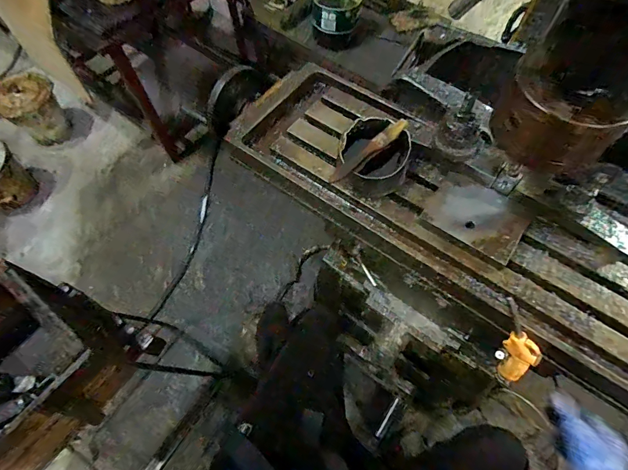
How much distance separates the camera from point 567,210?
1.627ft

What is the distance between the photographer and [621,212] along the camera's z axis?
0.527 m

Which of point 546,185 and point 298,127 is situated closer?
point 546,185

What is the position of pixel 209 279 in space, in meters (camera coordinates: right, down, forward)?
(-0.408, 0.174, 1.398)

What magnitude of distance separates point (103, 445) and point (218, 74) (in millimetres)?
1574

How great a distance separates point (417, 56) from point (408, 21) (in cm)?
71.4

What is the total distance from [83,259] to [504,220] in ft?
5.151

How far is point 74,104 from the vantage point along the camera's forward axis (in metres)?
1.770

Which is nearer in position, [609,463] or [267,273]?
[609,463]

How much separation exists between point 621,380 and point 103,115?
7.274 ft

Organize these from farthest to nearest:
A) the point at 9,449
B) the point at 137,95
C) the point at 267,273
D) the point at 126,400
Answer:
1. the point at 137,95
2. the point at 267,273
3. the point at 126,400
4. the point at 9,449

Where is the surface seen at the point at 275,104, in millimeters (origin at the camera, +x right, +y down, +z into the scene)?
(-68, -234, 640)

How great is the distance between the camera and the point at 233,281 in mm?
1404

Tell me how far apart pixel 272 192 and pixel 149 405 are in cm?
87.4

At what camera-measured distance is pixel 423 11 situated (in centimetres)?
136.5

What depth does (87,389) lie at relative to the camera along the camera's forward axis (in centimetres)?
51.0

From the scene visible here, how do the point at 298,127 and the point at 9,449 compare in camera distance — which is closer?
the point at 9,449

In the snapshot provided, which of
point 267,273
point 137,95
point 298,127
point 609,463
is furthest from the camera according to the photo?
point 137,95

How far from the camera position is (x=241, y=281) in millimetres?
1409

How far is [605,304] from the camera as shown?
1.538 feet

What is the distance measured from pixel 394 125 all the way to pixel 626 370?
430mm

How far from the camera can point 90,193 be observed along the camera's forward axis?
1.497 meters

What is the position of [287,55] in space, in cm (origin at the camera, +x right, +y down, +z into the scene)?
(-11.2, -77.2, 154.0)
